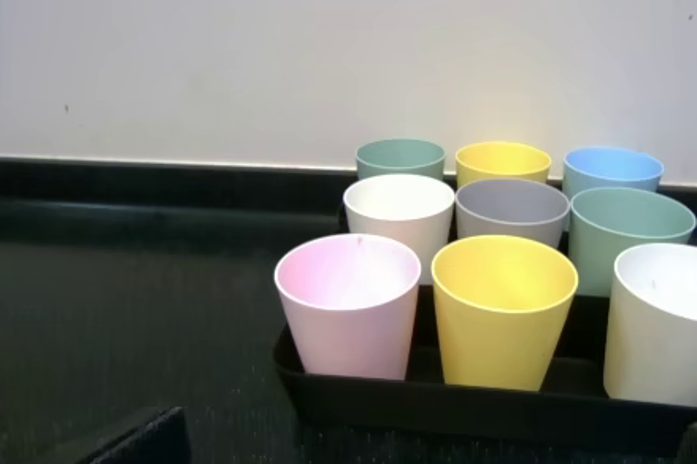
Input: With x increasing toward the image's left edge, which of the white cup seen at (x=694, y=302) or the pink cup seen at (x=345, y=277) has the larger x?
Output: the pink cup
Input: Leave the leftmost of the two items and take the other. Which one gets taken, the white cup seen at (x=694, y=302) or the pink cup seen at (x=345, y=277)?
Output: the white cup
